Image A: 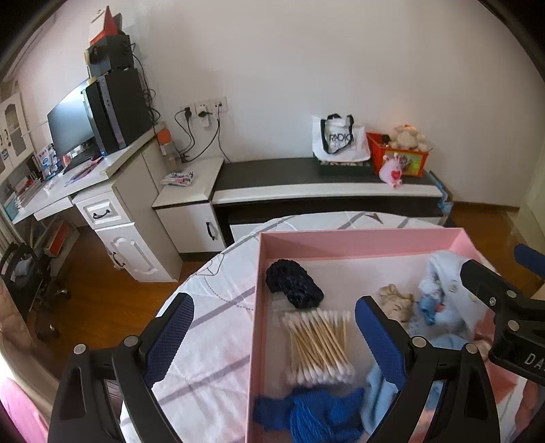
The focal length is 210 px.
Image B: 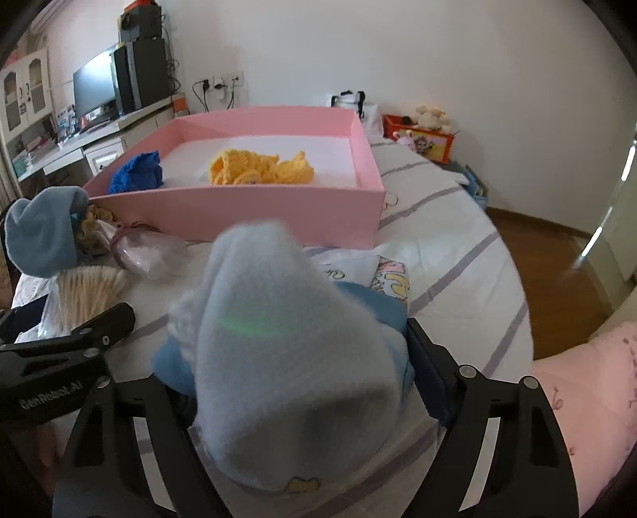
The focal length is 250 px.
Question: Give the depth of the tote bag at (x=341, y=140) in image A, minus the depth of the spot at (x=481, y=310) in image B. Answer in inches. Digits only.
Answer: 35.8

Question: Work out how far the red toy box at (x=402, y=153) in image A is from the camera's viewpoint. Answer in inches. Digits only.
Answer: 39.4

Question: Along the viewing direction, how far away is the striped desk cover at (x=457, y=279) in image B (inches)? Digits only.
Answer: 5.7

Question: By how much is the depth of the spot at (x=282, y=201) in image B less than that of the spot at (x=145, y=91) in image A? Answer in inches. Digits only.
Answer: 28.8

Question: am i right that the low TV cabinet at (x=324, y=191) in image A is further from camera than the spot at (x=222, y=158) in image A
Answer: No.

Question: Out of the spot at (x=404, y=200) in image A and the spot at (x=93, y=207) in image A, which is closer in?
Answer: spot at (x=93, y=207) in image A

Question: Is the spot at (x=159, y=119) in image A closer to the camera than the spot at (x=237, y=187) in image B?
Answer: No.

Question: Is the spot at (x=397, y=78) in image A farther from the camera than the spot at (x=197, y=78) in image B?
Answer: No.

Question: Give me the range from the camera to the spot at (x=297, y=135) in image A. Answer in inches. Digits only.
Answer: 43.8

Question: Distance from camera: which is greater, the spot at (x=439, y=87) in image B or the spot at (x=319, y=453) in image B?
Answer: spot at (x=439, y=87) in image B

